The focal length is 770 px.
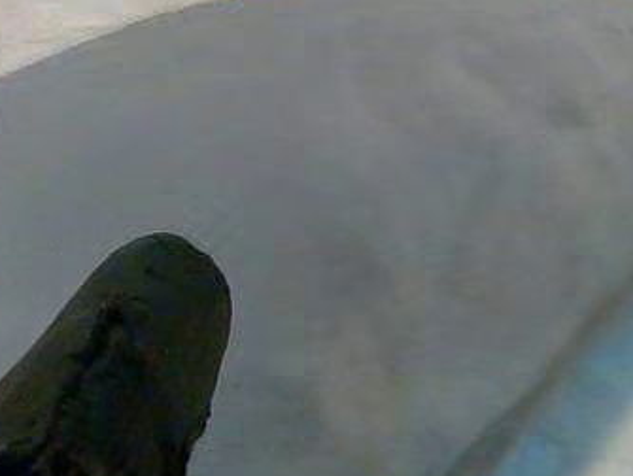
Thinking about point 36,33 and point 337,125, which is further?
point 36,33

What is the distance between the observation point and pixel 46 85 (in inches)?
9.27

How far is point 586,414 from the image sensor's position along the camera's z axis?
0.988 ft

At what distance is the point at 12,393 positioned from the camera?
2.83 inches

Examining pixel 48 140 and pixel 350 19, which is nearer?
pixel 48 140

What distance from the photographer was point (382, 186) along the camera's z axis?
0.197 meters

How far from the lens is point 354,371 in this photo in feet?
0.584

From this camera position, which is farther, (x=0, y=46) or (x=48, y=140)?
(x=0, y=46)

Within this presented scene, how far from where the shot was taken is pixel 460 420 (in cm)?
19.6

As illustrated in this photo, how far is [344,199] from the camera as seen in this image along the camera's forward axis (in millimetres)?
192

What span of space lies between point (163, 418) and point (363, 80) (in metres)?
0.154

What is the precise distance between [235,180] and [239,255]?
22mm

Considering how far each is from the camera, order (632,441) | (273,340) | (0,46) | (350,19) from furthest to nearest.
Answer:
(0,46) > (632,441) > (350,19) > (273,340)

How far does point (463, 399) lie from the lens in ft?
0.645

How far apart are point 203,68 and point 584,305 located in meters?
0.133

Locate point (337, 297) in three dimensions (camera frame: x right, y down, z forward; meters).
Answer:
(0.005, 0.014, 0.181)

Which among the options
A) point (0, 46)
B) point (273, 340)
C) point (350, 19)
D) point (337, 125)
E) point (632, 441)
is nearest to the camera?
point (273, 340)

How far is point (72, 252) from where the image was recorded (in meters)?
0.172

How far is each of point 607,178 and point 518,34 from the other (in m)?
0.057

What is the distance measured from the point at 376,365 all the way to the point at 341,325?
0.013 metres

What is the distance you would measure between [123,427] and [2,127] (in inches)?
6.55

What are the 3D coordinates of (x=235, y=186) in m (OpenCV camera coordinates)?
(-0.019, -0.012, 0.188)

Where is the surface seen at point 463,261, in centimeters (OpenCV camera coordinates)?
(3.9, 0.6, 20.0)
